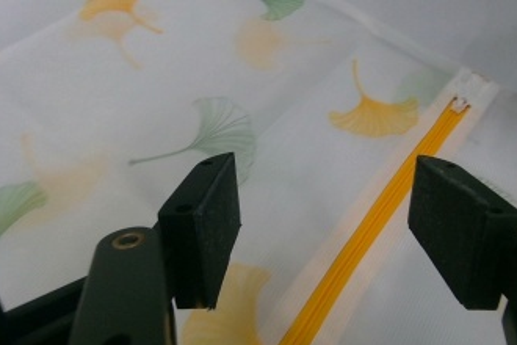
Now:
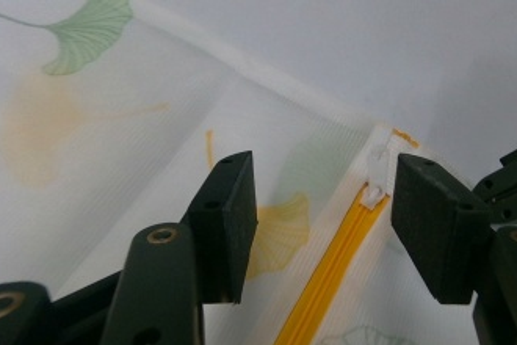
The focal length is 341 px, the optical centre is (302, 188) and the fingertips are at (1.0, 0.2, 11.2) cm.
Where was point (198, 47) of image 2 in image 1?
[346, 16]
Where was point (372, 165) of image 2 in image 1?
[460, 86]
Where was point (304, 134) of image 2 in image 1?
[412, 70]
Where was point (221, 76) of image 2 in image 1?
[360, 32]
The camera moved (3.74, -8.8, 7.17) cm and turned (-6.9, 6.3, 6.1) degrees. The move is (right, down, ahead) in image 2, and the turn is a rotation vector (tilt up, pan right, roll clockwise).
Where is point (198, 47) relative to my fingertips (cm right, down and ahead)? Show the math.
In image 1: (346, 16)
Lens distortion: small
With the camera's turn undone = (346, 16) rotated by (6.9, -6.3, -6.1) degrees = (288, -40)
Shift in x = 288 − 198 = 90 px
Pixels from centre = 288 − 302 = -14 px
Depth = (focal length × move right − pixels from centre × move ahead) ÷ shift = (341 × 3.74 − (-14) × 7.17) ÷ 90 = (1275.34 − (-100.38)) ÷ 90 = 1375.72 ÷ 90 = 15.3 cm
Right of the camera = (x − centre x) × depth ÷ focal length = (198 − 302) × 15.3 ÷ 341 = -4.7 cm
Down from the camera = (y − centre y) × depth ÷ focal length = (47 − 188) × 15.3 ÷ 341 = -6.3 cm
Offset = (right, down, depth) − fingertips = (-4.7, -6.3, 15.3) − (1.0, 0.2, 11.2) = (-5.7, -6.5, 4.1) cm
Would closing now pinch that exact spot? no
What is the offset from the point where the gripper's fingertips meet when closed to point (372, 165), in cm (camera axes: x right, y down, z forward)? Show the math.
In image 1: (460, 86)
Lens distortion: small
With the camera's turn undone = (460, 86) rotated by (6.9, -6.3, -6.1) degrees = (409, 30)
Shift in y = 30 − 165 = -135 px
Pixels from centre = 30 − 188 = -158 px
Depth = (focal length × move down − pixels from centre × move ahead) ÷ shift = (341 × (-8.8) − (-158) × 7.17) ÷ (-135) = (-3000.8 − (-1132.86)) ÷ (-135) = -1867.94 ÷ (-135) = 13.8 cm
Right of the camera = (x − centre x) × depth ÷ focal length = (372 − 302) × 13.8 ÷ 341 = 2.8 cm
Down from the camera = (y − centre y) × depth ÷ focal length = (165 − 188) × 13.8 ÷ 341 = -0.9 cm
Offset = (right, down, depth) − fingertips = (2.8, -0.9, 13.8) − (1.0, 0.2, 11.2) = (1.8, -1.1, 2.6) cm
Would closing now pinch that exact spot? no
